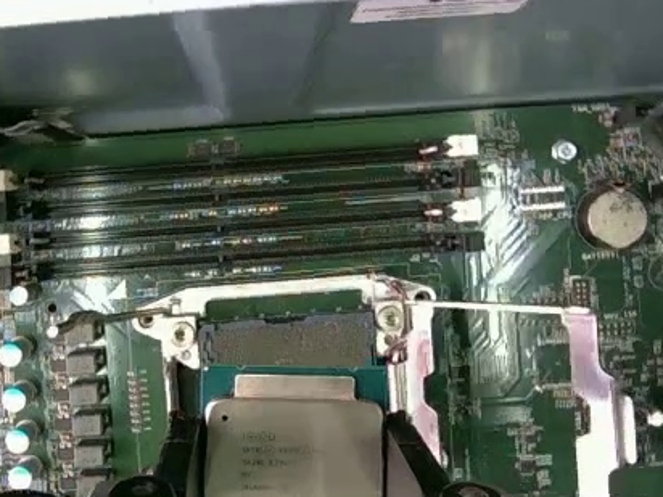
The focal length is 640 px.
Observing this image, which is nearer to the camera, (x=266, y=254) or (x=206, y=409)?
(x=206, y=409)

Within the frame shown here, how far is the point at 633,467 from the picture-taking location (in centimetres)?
23.6

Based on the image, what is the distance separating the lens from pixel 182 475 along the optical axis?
0.404ft

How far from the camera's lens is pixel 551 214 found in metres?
0.23

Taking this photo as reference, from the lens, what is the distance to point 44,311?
0.693 ft

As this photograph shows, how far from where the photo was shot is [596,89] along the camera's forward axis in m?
0.21

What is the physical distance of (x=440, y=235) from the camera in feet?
0.71

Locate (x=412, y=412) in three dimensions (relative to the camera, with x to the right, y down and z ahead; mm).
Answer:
(26, 54, 216)

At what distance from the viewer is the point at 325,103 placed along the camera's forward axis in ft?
0.65

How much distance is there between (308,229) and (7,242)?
9.8 cm

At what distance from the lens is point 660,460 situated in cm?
23.7

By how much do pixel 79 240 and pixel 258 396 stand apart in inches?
3.81

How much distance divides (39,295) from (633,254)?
206 mm

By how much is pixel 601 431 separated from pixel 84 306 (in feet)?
0.53

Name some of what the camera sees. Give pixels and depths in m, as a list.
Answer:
- cpu [293,488]: 0.150 m
- open dark socket [287,340]: 0.217 m

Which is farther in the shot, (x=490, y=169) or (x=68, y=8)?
(x=490, y=169)

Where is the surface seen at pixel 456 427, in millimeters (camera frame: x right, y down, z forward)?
(42, 61, 228)

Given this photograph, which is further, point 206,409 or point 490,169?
point 490,169
